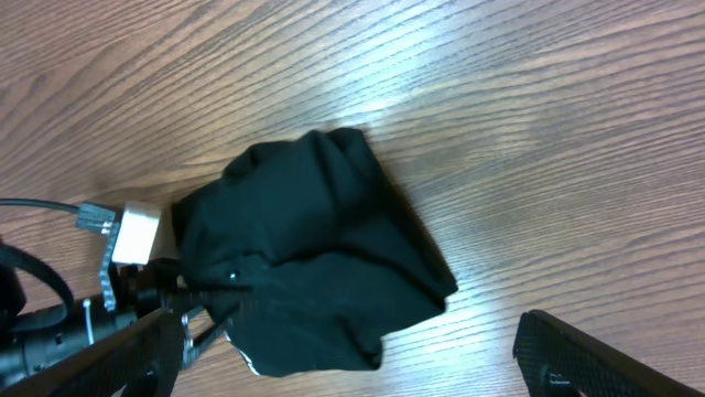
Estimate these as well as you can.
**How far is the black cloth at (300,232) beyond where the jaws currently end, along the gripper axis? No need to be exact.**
0.19 m

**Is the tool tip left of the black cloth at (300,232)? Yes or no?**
no

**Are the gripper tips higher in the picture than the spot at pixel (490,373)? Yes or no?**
yes

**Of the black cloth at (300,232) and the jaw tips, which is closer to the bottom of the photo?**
the jaw tips

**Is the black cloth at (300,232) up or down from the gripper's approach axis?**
down

